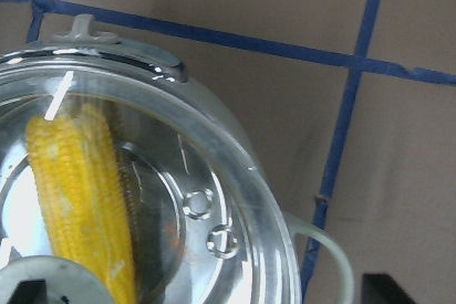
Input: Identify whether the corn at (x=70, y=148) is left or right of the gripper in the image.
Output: left
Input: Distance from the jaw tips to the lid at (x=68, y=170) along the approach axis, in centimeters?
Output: 14.3
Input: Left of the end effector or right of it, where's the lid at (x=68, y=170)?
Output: left
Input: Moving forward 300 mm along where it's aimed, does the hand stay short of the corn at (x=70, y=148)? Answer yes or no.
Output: no
